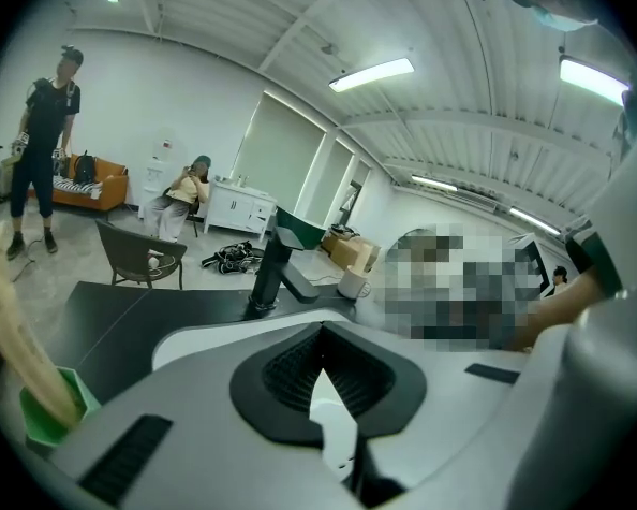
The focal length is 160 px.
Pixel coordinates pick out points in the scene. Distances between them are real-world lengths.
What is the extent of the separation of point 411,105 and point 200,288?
347.2cm

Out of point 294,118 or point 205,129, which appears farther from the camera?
point 294,118

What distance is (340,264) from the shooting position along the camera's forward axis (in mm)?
3187

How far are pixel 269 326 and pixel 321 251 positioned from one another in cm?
332.3

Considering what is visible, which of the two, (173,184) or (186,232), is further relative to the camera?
(186,232)

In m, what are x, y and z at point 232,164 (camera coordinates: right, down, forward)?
(-1.473, -1.519, 2.316)

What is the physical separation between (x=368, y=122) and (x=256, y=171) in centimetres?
223.2

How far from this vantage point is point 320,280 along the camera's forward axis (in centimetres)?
233.3

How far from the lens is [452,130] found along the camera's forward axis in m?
1.63

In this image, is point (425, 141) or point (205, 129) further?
point (425, 141)

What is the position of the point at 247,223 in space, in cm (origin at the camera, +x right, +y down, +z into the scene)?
(-116.3, -49.9, 247.4)

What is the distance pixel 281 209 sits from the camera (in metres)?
2.77

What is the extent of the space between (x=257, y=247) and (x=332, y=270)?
1.36 metres

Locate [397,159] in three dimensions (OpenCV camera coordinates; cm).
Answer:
(206.5, -246.1, 356.2)

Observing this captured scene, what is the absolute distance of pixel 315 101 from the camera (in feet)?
7.36

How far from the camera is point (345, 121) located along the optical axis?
2717 mm

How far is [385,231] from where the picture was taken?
16.478 feet

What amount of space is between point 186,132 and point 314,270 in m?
2.98

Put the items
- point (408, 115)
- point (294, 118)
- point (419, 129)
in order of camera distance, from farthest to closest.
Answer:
point (294, 118) → point (419, 129) → point (408, 115)

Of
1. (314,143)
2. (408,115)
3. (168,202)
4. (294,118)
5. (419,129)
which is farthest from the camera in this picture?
(314,143)

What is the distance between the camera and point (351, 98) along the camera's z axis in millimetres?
2007

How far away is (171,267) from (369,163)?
4.73 meters

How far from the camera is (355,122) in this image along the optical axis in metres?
2.53
